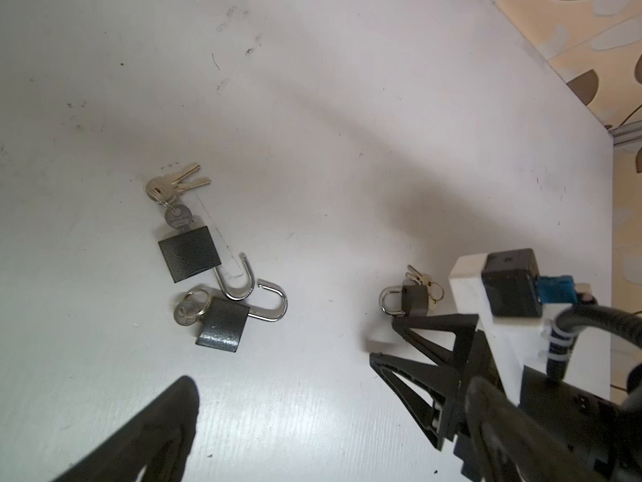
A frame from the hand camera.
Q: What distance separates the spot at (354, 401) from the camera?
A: 25.3cm.
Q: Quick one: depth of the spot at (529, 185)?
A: 41.5cm.
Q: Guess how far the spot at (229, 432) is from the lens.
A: 20.5cm.
